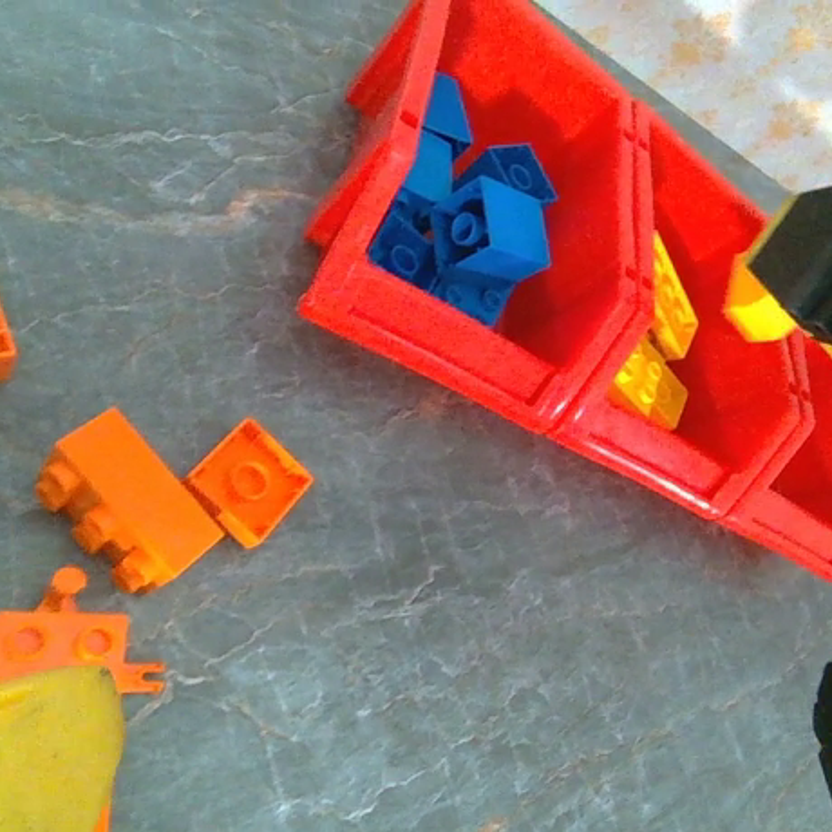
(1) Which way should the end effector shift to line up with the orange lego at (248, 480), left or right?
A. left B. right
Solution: A
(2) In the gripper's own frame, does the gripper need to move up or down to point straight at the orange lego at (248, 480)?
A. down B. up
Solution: A
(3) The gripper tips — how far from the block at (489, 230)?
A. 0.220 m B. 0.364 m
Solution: A
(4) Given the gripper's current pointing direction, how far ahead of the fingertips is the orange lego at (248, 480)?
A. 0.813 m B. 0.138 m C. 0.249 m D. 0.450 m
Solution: B
